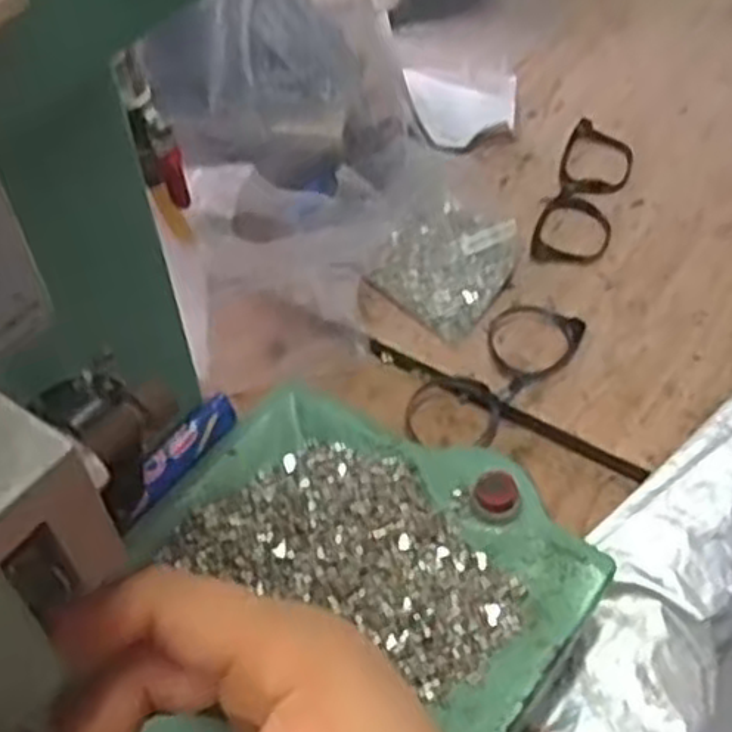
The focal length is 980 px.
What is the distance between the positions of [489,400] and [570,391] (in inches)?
2.20

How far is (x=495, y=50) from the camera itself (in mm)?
944

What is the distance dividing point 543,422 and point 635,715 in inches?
7.66

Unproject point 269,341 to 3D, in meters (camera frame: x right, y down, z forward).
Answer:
(-0.063, -0.015, 0.655)

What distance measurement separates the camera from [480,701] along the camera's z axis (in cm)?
40.6

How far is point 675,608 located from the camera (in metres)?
0.503

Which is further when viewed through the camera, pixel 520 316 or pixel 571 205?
pixel 571 205

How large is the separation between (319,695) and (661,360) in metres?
0.475

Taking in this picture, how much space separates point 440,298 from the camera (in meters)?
0.659

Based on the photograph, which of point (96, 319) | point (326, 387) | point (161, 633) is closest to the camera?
point (161, 633)

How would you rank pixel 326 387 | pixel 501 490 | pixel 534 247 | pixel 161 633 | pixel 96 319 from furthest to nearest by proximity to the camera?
pixel 534 247
pixel 326 387
pixel 501 490
pixel 96 319
pixel 161 633

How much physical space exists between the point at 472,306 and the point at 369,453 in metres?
0.191

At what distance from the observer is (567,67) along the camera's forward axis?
37.73 inches

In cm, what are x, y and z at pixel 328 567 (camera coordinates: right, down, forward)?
(-1.7, 9.1, 43.9)

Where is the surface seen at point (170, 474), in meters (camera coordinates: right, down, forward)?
(-0.095, 0.053, 0.479)

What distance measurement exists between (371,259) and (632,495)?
0.242m

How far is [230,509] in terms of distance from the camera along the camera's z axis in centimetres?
47.1

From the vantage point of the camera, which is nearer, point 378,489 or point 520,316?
point 378,489

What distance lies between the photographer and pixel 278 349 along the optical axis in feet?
2.139

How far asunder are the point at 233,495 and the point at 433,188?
0.903 ft

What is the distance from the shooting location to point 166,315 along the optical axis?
443 mm

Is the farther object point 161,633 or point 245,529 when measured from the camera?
point 245,529

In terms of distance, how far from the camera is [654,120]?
0.911 metres
